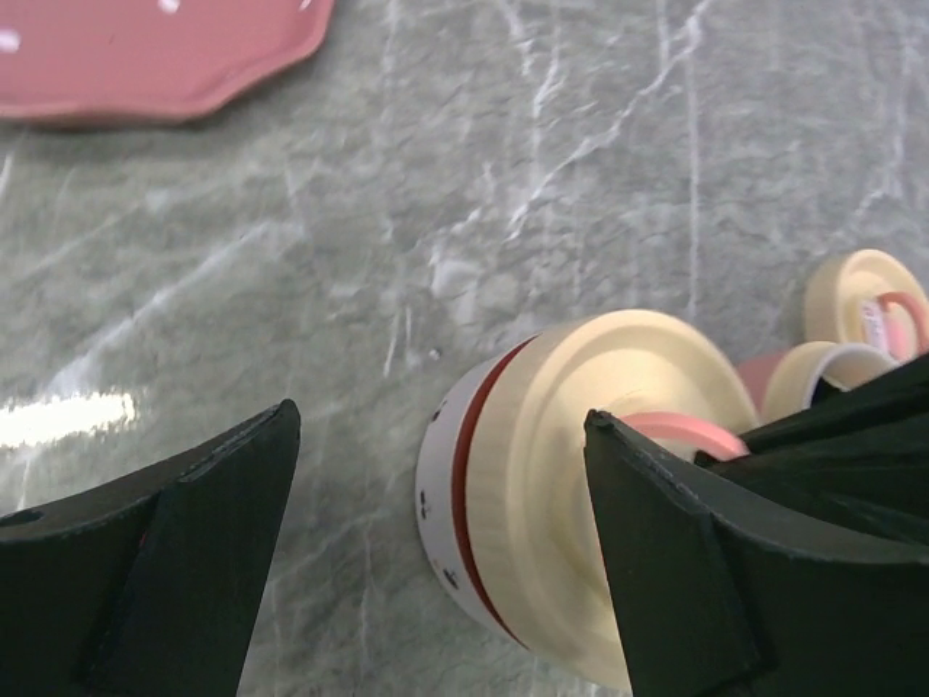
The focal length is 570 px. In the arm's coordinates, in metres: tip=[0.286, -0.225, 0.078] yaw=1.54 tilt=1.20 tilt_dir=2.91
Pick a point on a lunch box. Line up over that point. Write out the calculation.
Lunch box: at (479, 508)
Where the gripper would land: (362, 443)
Gap right in the image ≈ 0.016 m
Gap up in the image ≈ -0.023 m
Image right, in the arm's axes = (cos(yaw), sin(yaw)) = (cos(1.54), sin(1.54)) = (0.031, 1.000)
Image up, in the arm's axes = (-sin(yaw), cos(yaw)) = (-1.000, 0.031)
Move = gap right × image right + gap up × image up = 0.016 × (0.031, 1.000) + (-0.023) × (-1.000, 0.031) = (0.023, 0.015) m
Goal = tip + move = (0.286, -0.225) + (0.023, 0.015) = (0.309, -0.210) m
Distance to move = √(0.023² + 0.015²) = 0.027 m
Lined up to begin with (within 0.02 m)? 0.027 ≥ 0.02, so no
